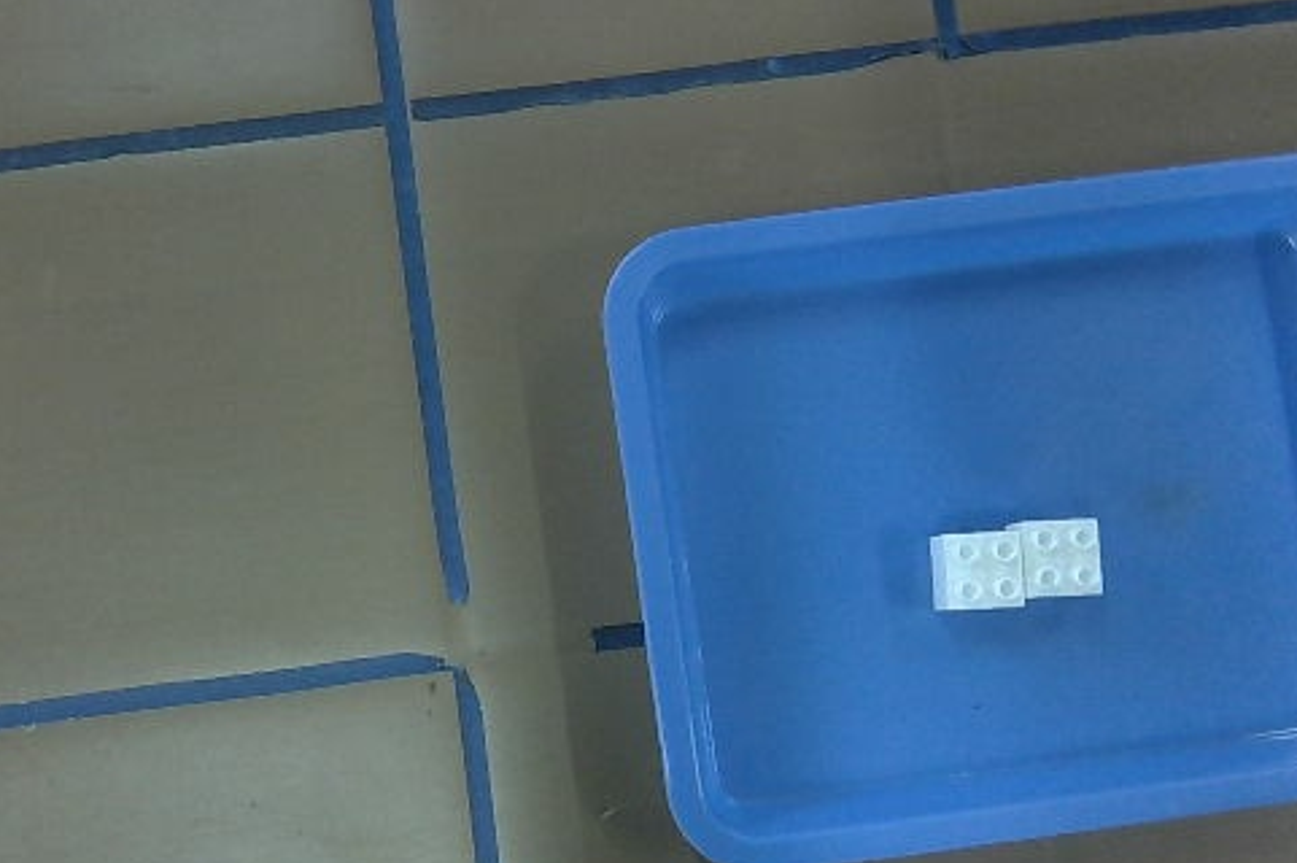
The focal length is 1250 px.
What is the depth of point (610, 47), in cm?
54.9
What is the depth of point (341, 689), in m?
0.53
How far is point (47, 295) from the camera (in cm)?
54.0
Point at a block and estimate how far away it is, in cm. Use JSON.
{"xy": [980, 570], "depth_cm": 51.8}
